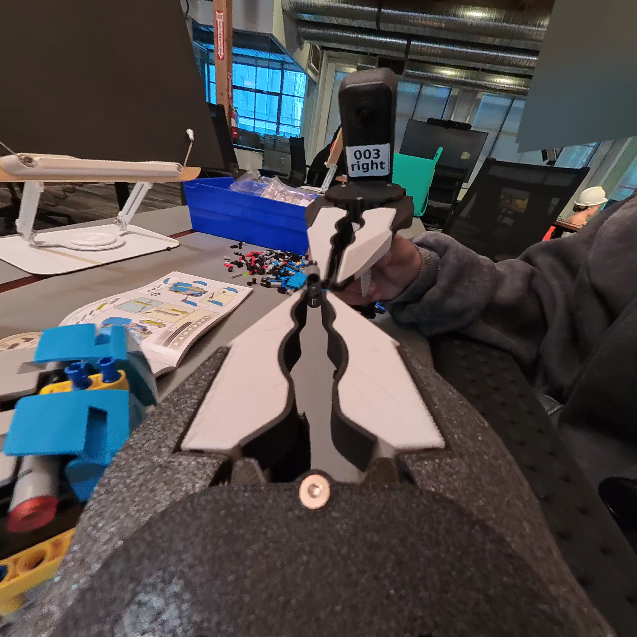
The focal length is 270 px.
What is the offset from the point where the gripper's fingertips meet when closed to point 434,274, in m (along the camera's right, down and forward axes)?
(0.140, -0.039, 0.170)

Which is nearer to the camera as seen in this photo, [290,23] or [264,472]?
[264,472]

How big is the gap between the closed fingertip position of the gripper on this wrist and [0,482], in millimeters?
129

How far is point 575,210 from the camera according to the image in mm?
2986

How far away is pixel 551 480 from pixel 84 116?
0.604m

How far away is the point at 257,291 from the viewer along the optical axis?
412mm

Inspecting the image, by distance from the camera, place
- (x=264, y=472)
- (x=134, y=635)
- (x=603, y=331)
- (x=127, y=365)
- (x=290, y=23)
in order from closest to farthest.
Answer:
(x=134, y=635)
(x=264, y=472)
(x=127, y=365)
(x=603, y=331)
(x=290, y=23)

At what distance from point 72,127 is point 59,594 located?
466mm

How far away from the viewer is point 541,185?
1.132 meters

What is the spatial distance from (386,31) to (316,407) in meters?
6.573

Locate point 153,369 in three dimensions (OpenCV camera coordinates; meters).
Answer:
(-0.142, 0.044, 0.230)

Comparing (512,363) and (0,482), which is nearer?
(0,482)

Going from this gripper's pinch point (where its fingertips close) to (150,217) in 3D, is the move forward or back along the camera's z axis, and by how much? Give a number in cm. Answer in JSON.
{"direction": "forward", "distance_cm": 48.0}

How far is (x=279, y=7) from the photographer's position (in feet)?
14.022

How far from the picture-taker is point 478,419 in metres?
0.070

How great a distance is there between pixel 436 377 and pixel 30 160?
1.432 ft

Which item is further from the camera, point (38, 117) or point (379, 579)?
point (38, 117)

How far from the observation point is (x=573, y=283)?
310 millimetres

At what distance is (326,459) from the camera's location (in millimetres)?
200

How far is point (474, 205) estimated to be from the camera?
1.351 metres

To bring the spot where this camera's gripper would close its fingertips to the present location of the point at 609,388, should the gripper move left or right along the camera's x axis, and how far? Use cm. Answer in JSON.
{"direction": "right", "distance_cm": 25.7}

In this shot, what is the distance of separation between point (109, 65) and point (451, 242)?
505 millimetres

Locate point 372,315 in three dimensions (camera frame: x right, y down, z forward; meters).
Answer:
(0.078, -0.005, 0.386)

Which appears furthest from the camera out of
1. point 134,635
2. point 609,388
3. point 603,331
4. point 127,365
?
point 603,331

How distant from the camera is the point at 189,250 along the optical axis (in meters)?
0.502

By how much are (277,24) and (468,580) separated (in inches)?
256.65

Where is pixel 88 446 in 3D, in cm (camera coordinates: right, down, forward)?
(-6.5, 3.6, 7.6)
